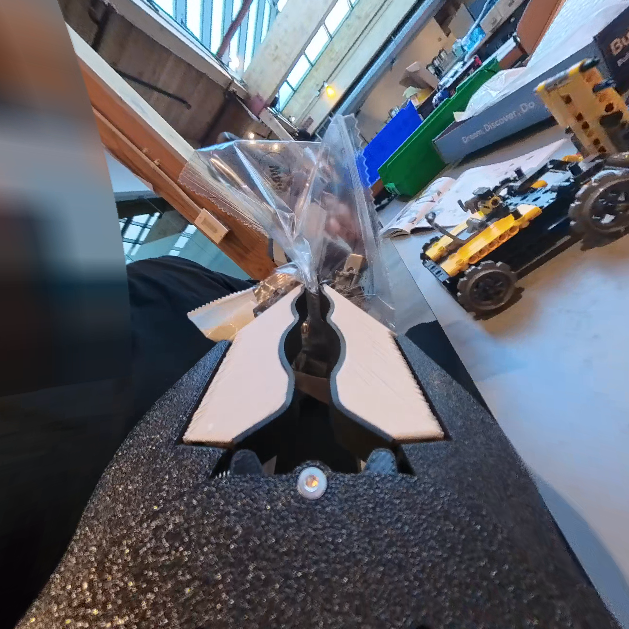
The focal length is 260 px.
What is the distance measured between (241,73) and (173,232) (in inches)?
121.87

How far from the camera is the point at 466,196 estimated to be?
394 mm

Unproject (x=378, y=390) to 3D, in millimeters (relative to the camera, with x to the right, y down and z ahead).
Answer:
(19, 22, 76)

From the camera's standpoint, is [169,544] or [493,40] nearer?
[169,544]

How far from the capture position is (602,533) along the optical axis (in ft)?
0.308

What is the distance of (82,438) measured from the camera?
0.651 feet

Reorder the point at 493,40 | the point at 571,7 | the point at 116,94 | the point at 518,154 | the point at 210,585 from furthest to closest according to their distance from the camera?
the point at 493,40, the point at 116,94, the point at 571,7, the point at 518,154, the point at 210,585

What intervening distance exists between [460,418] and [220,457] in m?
0.060

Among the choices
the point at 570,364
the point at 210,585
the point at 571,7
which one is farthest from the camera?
the point at 571,7

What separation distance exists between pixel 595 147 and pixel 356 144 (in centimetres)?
20.7

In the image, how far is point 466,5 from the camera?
4.602m

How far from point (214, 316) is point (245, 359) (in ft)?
0.288

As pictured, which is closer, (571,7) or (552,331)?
(552,331)

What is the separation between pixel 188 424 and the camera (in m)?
0.066

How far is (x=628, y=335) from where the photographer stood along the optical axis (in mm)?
129

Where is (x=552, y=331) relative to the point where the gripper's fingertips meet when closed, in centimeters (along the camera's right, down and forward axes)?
(14.3, 2.4, 0.6)

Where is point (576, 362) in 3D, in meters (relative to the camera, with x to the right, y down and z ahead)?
(0.137, 0.025, 0.138)

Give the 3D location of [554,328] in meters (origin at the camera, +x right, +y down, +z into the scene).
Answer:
(0.145, 0.008, 0.159)

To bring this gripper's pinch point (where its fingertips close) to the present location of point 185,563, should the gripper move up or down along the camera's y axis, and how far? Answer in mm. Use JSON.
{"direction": "down", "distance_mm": 53}

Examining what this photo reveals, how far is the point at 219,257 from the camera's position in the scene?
4.527m

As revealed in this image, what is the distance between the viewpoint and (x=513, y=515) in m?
0.051

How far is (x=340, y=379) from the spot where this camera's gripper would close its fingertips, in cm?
8.1

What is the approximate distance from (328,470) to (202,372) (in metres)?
0.048

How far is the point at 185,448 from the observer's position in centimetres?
6.1

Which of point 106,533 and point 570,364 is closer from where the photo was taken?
point 106,533

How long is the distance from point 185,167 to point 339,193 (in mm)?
81

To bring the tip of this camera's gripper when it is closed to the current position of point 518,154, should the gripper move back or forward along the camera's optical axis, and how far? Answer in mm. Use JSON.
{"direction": "forward", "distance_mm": 222}
